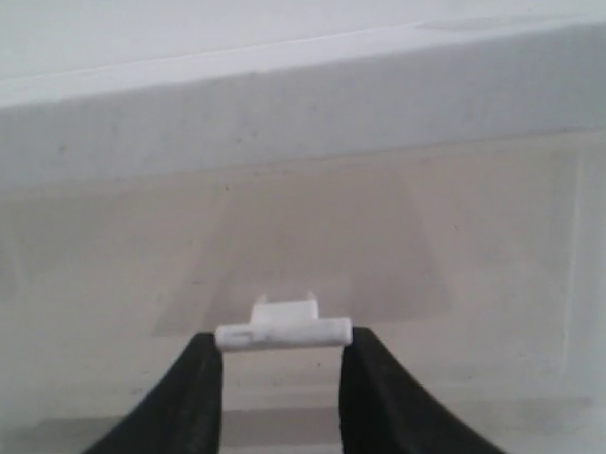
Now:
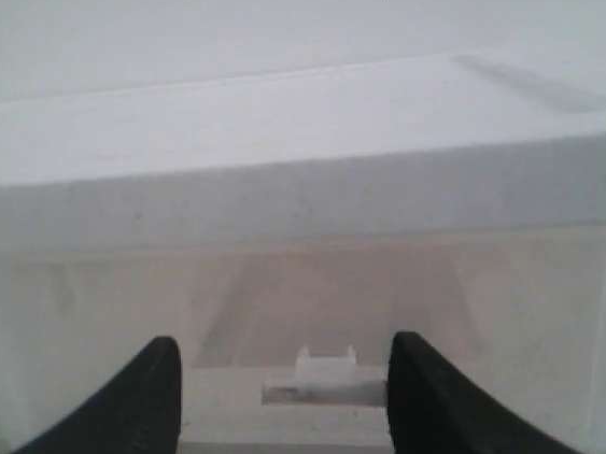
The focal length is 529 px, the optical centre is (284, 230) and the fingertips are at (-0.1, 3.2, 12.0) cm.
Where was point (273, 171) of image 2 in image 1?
[210, 88]
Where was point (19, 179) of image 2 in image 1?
out of view
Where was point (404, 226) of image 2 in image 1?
[358, 147]
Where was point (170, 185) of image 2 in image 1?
[94, 110]
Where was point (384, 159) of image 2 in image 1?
[333, 68]
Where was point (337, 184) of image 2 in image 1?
[282, 100]
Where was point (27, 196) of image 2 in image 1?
out of view
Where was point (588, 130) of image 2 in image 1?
[557, 27]
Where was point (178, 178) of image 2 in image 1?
[102, 101]
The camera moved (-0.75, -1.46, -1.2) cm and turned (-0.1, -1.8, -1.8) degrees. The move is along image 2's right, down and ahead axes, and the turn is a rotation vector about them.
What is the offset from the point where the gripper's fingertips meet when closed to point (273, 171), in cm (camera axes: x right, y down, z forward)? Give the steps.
Match in image 1: (210, 88)
Lens distortion: small
Without the rotation = (210, 88) rotated by (0.1, 1.8, 1.8) degrees = (231, 86)
Shift in y = 86 - 171 = -85 px
Pixels from centre = 86 - 230 = -144 px
Depth = (focal length · move down - pixels from centre · move ahead) / shift = (529 · (-1.46) - (-144) · (-1.2)) / (-85) = (-772.34 - 172.8) / (-85) = -945.14 / (-85) = 11.1 cm
Right of the camera = (x - centre x) · depth / focal length = (273 - 284) · 11.1 / 529 = -0.2 cm
Down from the camera = (y - centre y) · depth / focal length = (171 - 230) · 11.1 / 529 = -1.2 cm
From the fingertips = (right, down, depth) - fingertips = (-0.2, -1.2, 11.1) - (-0.1, 3.2, 12.0) = (-0.1, -4.4, -0.9) cm
Between the fingers? no
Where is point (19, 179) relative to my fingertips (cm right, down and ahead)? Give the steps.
Match in image 1: out of view, so can't triangulate
Estimated depth ≈ 12.6 cm
Right of the camera = (x - centre x) · depth / focal length = (19 - 284) · 12.6 / 529 = -6.3 cm
Down from the camera = (y - centre y) · depth / focal length = (179 - 230) · 12.6 / 529 = -1.2 cm
From the fingertips = (right, down, depth) - fingertips = (-6.3, -1.2, 12.6) - (-0.1, 3.2, 12.0) = (-6.2, -4.4, 0.6) cm
Between the fingers? no
